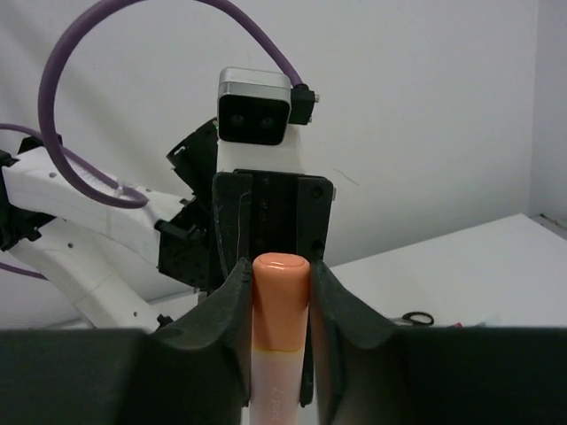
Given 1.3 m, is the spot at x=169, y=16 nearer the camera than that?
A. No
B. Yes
B.
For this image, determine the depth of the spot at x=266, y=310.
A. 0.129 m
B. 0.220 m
A.
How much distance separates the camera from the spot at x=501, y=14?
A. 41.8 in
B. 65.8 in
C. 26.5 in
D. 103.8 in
C.
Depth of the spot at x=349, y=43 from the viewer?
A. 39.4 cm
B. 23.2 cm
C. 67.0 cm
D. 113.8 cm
C.
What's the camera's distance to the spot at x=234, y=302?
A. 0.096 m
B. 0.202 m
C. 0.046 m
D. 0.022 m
A.
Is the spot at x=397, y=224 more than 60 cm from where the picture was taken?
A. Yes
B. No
A.
